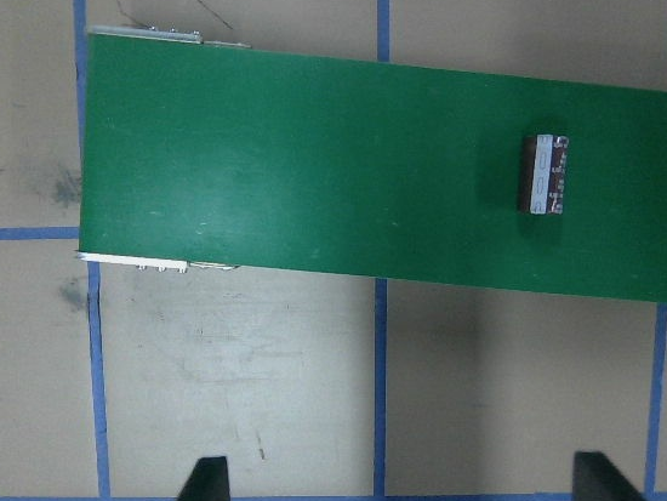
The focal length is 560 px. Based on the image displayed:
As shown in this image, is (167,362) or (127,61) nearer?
(127,61)

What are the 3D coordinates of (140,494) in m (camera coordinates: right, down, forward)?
(-0.171, 0.216, 0.499)

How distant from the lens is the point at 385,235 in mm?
402

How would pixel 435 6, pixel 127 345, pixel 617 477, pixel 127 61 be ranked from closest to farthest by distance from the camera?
pixel 617 477, pixel 127 61, pixel 435 6, pixel 127 345

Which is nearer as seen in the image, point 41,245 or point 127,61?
point 127,61

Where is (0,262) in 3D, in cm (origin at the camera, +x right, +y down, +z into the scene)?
(-28.0, 1.0, 48.2)

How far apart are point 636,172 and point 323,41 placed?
0.856 feet

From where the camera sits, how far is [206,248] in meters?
0.404

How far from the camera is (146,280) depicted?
0.481 metres

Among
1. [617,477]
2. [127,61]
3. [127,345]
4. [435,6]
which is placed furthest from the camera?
[127,345]

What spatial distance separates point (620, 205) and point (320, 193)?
218 millimetres

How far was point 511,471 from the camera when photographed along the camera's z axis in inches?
19.29

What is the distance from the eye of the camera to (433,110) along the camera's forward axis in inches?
15.71

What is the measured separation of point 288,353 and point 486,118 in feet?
0.824

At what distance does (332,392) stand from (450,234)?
18.0 cm

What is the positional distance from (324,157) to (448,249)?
0.111 m

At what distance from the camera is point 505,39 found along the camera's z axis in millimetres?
456

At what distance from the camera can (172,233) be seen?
1.326 ft

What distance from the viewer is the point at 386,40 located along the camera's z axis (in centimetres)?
45.7

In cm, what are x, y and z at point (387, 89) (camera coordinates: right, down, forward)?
(3.8, -11.4, 39.8)

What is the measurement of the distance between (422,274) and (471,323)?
0.103m

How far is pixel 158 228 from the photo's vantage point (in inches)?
15.92

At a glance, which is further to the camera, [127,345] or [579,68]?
[127,345]
